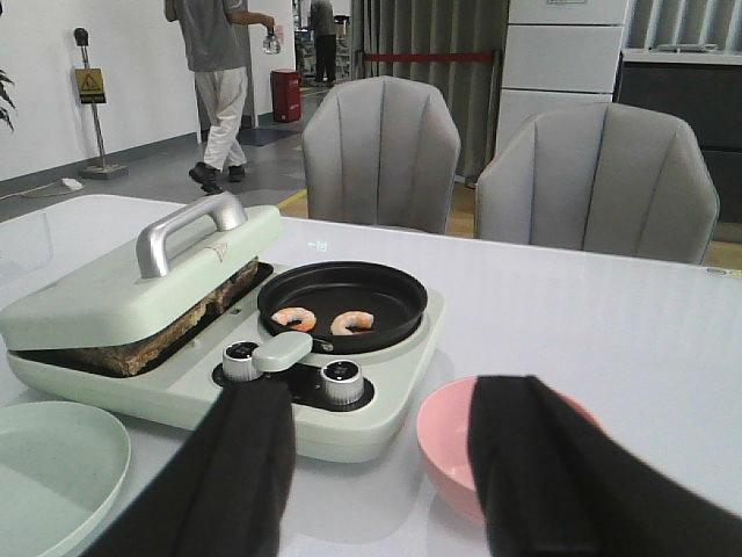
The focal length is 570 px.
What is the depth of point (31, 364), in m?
0.483
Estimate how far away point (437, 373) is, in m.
0.568
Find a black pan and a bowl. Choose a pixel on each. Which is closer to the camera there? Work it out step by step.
Black pan: pixel (331, 289), depth ≈ 61.3 cm
Bowl: pixel (444, 411), depth ≈ 42.2 cm
Comparison: 42.2 < 61.3
Closer to the camera: bowl
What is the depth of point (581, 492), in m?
0.074
